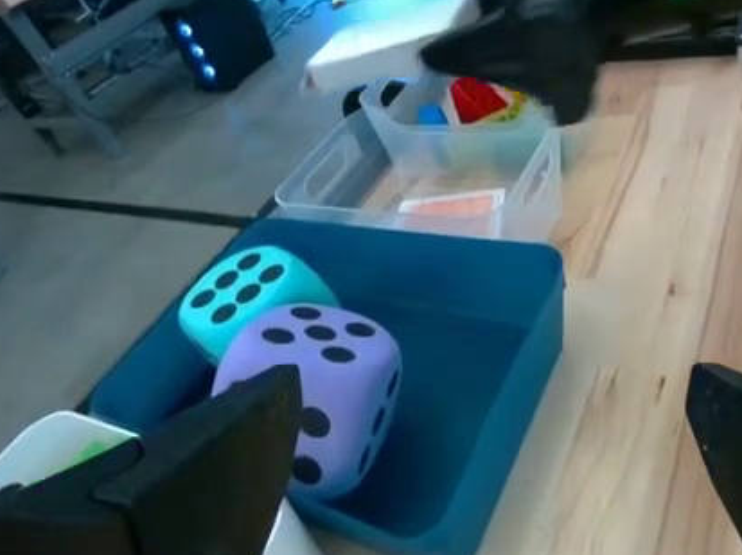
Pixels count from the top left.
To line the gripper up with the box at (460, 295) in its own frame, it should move 0.005 metres left and 0.086 metres down.
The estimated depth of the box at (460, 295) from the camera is 0.405 metres.
